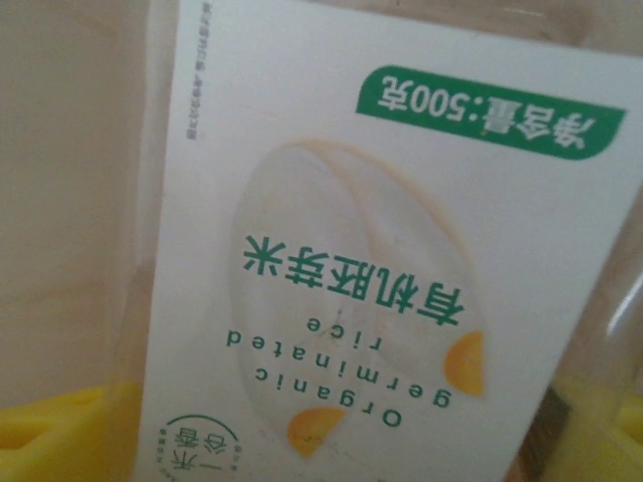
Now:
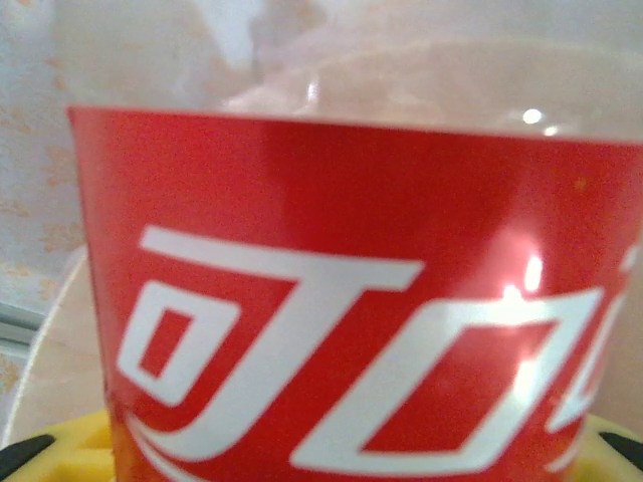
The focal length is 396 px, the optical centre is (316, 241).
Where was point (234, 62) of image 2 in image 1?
out of view
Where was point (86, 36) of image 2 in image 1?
out of view
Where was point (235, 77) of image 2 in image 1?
out of view
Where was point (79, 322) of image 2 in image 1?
out of view
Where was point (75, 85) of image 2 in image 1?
out of view
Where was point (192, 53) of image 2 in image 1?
out of view
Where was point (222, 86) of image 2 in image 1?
out of view
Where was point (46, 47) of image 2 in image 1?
out of view
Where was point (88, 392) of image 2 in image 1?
out of view
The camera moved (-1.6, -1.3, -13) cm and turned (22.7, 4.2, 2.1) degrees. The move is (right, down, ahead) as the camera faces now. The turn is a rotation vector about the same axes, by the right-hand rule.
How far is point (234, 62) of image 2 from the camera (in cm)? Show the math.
Match in image 1: out of view, so can't triangulate
Depth ≈ 28.6 cm
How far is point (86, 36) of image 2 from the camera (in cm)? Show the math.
Match in image 1: out of view, so can't triangulate
Depth ≈ 24.4 cm
